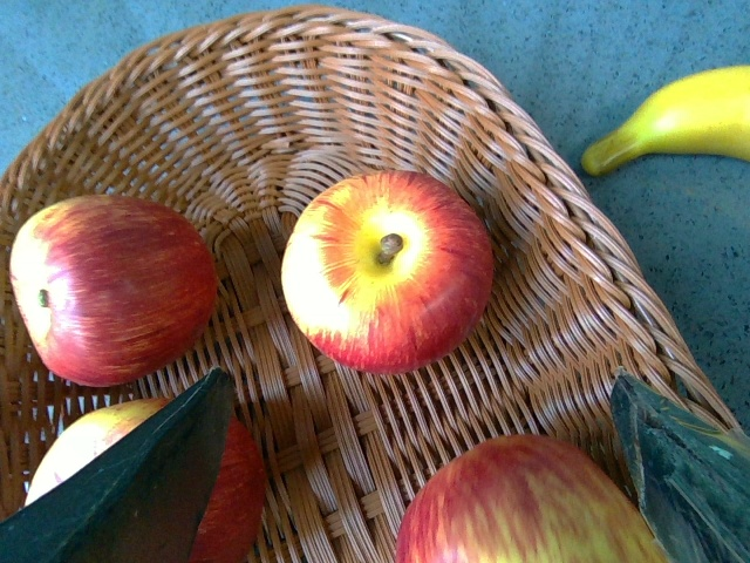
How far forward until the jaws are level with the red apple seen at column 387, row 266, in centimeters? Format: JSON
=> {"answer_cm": 4.9}
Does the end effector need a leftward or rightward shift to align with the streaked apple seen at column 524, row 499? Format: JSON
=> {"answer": "right"}
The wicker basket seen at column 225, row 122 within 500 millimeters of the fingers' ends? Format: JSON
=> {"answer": true}
